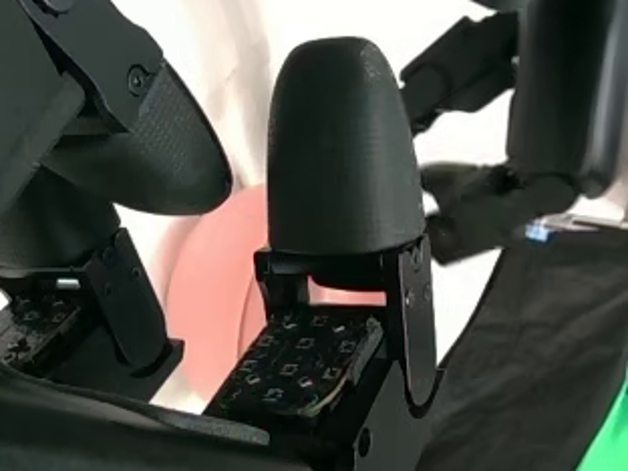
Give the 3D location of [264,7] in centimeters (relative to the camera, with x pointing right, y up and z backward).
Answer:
(-2.3, 10.8, -38.7)

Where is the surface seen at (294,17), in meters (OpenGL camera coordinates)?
(-0.009, 0.110, -0.411)

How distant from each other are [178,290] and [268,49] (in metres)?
0.128

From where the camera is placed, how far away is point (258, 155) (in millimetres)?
408

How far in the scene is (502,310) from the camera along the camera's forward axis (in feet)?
3.356

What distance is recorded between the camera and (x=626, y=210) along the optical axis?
175.6 centimetres

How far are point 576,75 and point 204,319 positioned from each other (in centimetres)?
19.3

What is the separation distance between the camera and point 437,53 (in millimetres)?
327

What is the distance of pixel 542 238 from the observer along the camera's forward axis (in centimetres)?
108.0

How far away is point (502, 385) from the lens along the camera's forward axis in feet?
3.204

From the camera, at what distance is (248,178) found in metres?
0.402

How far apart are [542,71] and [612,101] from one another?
1.07 inches

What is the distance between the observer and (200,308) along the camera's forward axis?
36.7 cm

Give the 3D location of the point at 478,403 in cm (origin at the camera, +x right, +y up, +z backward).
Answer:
(20.4, -20.9, -97.0)

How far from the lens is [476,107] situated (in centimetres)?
33.4

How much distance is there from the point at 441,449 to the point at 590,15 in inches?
29.45
